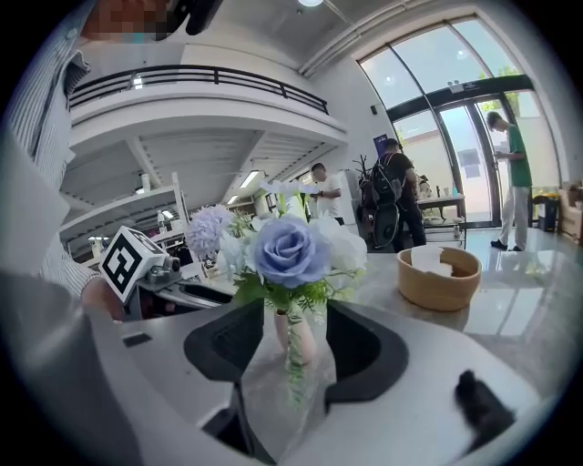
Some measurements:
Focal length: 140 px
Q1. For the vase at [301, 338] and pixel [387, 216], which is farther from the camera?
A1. pixel [387, 216]

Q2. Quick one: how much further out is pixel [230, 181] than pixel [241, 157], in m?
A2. 1.03 meters

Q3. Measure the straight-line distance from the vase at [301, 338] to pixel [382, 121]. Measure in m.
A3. 3.63 meters

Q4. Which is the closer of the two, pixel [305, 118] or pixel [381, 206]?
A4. pixel [381, 206]

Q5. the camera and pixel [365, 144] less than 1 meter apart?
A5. nope

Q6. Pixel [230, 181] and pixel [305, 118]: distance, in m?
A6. 2.82 meters

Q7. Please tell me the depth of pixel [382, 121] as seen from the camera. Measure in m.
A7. 2.10 meters

